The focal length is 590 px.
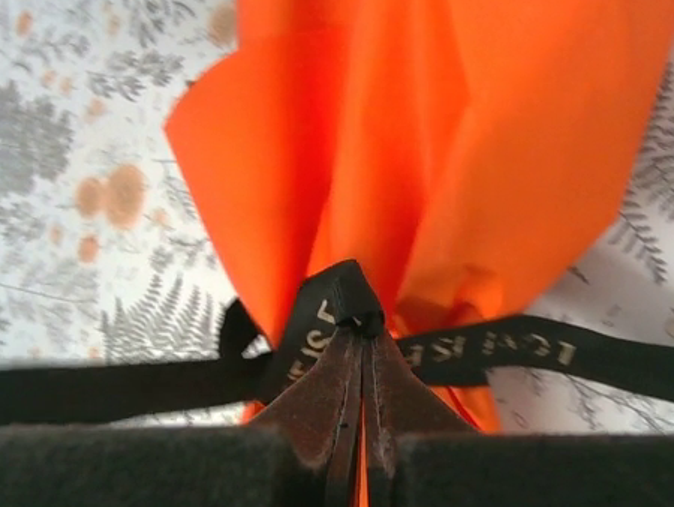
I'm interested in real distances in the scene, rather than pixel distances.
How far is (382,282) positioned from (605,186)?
0.09 m

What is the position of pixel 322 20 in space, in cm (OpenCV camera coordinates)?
(-0.7, -11.5, 29.3)

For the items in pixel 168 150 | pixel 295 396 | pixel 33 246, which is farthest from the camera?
pixel 33 246

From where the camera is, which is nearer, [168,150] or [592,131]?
[592,131]

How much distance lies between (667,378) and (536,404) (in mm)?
61

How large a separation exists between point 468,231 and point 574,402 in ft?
0.34

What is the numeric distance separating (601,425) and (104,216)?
1.189ft

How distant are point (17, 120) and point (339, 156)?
411 mm

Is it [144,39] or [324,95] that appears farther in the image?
[144,39]

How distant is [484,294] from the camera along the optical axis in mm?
203

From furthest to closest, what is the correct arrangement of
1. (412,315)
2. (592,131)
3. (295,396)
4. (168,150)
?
(168,150) → (412,315) → (592,131) → (295,396)

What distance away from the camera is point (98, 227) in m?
0.45

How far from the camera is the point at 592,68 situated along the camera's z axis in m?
0.19

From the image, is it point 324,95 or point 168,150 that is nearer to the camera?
point 324,95

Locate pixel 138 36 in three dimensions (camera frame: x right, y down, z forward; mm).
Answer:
(-142, -155, 430)

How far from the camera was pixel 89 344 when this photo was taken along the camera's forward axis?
0.45 metres

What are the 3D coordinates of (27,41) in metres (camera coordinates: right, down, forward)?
(-0.264, -0.181, 0.518)

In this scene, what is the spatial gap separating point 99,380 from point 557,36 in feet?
0.57

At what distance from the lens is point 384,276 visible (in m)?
0.23

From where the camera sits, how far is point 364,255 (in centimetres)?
22.9

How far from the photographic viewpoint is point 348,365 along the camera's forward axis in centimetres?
11.1

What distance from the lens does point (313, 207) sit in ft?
0.91

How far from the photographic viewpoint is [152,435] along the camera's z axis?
35mm
